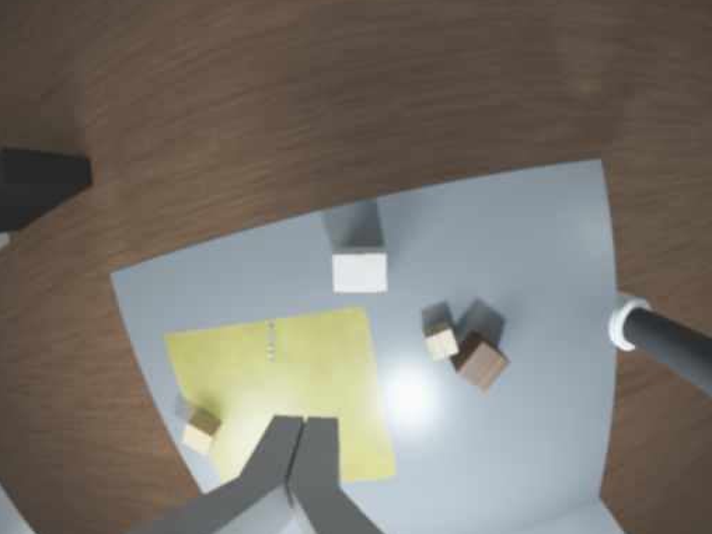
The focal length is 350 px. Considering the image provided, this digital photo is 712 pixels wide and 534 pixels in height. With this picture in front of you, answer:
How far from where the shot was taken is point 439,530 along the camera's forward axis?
543 mm

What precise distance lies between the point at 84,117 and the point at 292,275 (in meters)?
1.54

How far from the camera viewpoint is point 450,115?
3.565 feet

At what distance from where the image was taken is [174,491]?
1.44 metres

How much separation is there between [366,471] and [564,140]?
1245 mm

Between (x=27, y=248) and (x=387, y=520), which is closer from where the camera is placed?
(x=387, y=520)

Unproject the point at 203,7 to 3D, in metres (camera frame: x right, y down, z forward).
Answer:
(-0.651, -1.077, 1.064)

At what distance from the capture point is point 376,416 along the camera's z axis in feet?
1.66

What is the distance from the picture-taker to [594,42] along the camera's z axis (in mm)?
980

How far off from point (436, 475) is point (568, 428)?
0.26 metres

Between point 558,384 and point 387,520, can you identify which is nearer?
point 558,384

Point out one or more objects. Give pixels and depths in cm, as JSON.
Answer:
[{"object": "block", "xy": [440, 341], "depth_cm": 44.2}, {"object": "box", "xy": [360, 269], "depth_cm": 38.9}]

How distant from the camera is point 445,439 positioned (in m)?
0.51

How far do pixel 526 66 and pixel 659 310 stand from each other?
47.73 inches

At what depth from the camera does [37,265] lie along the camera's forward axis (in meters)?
1.29

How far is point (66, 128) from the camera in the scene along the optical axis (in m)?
1.17

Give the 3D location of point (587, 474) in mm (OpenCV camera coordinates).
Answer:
(472, 430, 507)

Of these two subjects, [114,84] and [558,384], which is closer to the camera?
[558,384]
